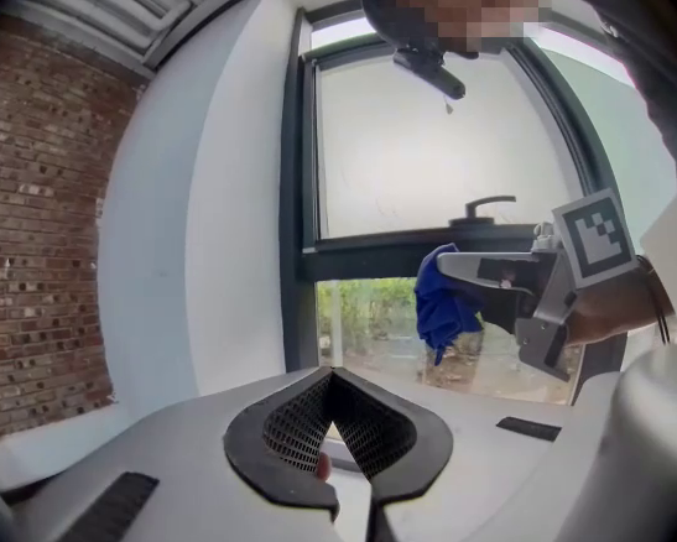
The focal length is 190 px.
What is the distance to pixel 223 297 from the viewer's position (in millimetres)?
336

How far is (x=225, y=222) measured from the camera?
0.34 metres

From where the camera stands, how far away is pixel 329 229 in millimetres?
491

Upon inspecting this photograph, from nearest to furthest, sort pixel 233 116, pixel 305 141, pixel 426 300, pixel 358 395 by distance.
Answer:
pixel 358 395
pixel 426 300
pixel 233 116
pixel 305 141

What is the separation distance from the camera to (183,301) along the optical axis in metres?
0.27

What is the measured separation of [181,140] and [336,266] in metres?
0.42

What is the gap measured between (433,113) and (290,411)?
65.9 centimetres

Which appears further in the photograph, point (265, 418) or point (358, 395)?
point (358, 395)

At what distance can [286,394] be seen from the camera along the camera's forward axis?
0.07m

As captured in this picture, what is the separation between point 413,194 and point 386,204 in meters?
0.07

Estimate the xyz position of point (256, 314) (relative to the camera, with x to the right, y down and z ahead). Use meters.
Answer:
(-0.189, 0.102, 0.405)

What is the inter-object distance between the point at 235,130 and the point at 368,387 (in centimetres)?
51.8

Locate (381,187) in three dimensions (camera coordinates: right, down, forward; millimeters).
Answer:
(111, -213, 449)

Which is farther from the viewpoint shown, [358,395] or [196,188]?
[196,188]

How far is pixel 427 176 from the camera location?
0.41 m

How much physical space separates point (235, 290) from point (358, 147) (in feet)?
1.57

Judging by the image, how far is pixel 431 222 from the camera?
41.7 centimetres

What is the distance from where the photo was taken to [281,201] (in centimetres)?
44.8

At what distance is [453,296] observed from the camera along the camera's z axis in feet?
0.66

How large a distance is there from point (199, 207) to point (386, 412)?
39.6 centimetres

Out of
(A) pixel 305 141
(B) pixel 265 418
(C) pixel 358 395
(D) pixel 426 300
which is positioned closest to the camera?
(B) pixel 265 418

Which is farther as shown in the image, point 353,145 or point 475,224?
point 353,145

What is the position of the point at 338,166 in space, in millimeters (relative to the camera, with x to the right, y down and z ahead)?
(2, -291, 481)
